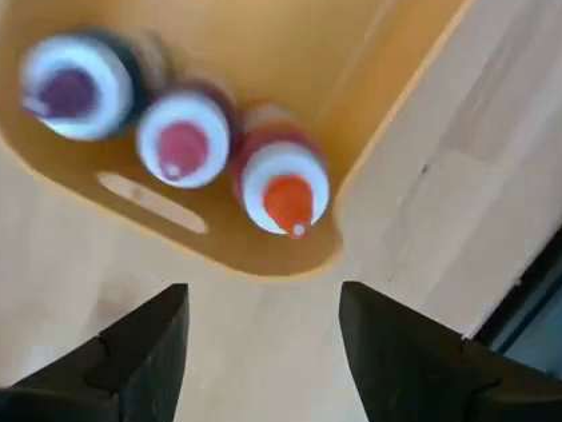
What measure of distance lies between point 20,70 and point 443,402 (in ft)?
0.51

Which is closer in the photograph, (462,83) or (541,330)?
(462,83)

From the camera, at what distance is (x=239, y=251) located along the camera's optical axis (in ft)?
0.56

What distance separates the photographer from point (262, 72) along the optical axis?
21.6cm

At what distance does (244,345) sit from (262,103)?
155 millimetres

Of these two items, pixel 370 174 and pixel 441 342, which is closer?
pixel 441 342

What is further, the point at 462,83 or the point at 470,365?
the point at 462,83

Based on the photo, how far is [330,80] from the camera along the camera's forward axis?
8.66 inches

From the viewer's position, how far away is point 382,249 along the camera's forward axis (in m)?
0.26

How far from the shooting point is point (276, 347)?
0.931 feet

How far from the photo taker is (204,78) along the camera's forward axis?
215 millimetres

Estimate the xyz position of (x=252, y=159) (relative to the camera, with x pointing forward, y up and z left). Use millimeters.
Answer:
(138, 16, 9)

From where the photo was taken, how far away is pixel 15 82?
13.8 cm

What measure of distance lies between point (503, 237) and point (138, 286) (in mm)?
220

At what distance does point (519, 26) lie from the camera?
0.23 meters

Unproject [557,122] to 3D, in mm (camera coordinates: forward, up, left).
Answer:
(246, 46, -143)

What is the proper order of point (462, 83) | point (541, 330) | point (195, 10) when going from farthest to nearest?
point (541, 330) > point (462, 83) > point (195, 10)

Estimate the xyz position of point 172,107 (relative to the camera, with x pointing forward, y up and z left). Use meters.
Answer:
(0.125, 0.030, 0.032)

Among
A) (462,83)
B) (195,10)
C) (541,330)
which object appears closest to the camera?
(195,10)

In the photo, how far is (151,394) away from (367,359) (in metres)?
0.04

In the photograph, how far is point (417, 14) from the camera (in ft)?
0.67

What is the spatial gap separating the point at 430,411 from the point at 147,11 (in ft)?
0.67

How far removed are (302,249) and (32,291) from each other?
0.604 feet
